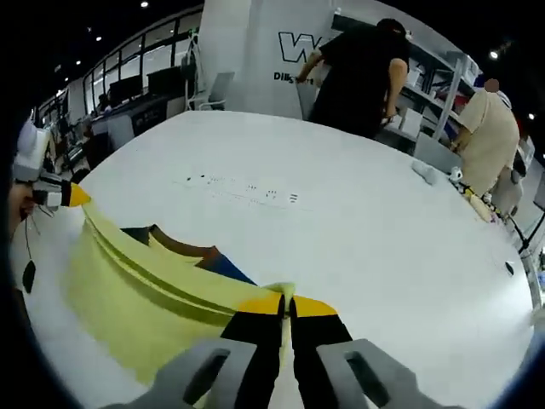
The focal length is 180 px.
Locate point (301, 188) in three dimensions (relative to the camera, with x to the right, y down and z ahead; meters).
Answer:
(0.044, -0.057, 0.413)

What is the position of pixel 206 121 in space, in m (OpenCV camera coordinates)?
(-0.417, -0.508, 0.838)

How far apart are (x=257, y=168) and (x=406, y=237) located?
407mm

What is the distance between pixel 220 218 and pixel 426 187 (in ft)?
2.480

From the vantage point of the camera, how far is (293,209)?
1.165 feet

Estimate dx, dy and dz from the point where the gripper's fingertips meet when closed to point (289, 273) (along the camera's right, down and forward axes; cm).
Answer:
(-0.1, 3.0, 12.0)

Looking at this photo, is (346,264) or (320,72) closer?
(346,264)

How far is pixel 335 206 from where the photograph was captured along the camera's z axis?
376mm

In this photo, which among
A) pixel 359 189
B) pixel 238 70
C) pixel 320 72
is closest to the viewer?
pixel 359 189

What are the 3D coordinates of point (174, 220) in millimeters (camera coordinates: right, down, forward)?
(-201, 13, 295)

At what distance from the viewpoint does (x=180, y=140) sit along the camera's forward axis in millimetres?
603

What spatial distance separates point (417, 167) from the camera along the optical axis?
0.660 metres

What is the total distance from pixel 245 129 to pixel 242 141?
161 mm

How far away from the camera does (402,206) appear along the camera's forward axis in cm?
41.8

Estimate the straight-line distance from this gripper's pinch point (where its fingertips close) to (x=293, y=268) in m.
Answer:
0.129

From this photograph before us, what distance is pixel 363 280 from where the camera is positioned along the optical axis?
0.805 feet

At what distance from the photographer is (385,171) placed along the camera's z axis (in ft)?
1.888

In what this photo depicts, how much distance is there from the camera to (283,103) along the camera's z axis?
6.838ft

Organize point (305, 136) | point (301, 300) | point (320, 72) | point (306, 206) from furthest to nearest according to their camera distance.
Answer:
point (320, 72) → point (305, 136) → point (306, 206) → point (301, 300)

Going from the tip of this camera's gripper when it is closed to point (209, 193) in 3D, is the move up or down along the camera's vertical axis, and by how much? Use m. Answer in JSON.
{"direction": "up", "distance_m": 0.097}

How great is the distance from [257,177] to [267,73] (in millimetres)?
2208

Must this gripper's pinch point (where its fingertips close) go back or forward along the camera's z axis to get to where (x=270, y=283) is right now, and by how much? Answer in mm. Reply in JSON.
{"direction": "forward", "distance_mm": 105}

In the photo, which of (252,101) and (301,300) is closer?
(301,300)

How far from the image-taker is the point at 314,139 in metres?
0.715

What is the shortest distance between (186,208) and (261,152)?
31.8 centimetres

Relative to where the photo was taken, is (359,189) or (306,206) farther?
(359,189)

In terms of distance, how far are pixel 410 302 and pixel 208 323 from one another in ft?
0.993
